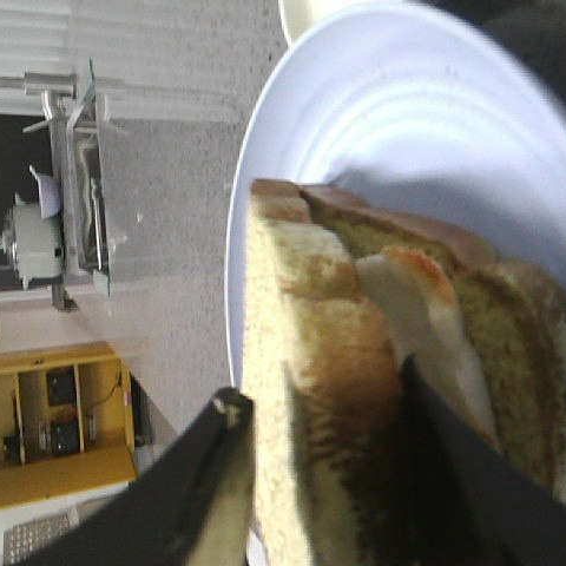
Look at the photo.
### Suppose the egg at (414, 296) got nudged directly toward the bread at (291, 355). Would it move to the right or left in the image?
left

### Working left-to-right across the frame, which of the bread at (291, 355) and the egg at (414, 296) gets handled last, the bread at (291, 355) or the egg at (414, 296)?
the egg

